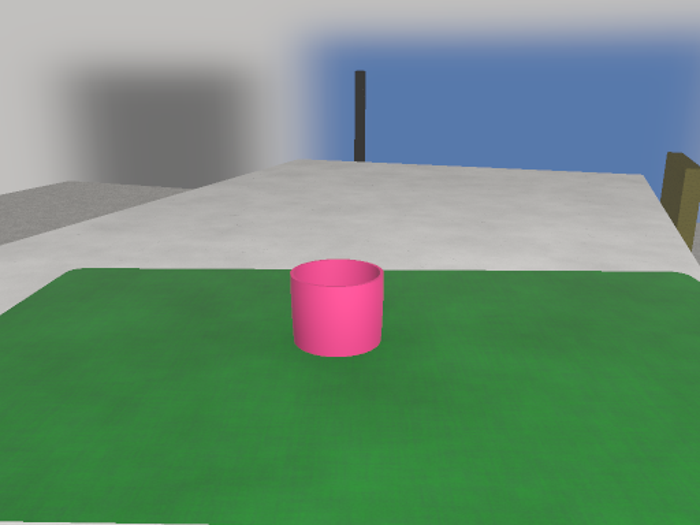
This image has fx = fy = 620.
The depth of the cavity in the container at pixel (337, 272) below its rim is 3.1 centimetres.
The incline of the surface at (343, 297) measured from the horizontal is 90 degrees.
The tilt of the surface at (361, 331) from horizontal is 88 degrees.
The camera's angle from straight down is 73 degrees.
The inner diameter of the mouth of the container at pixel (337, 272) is 4.3 centimetres.
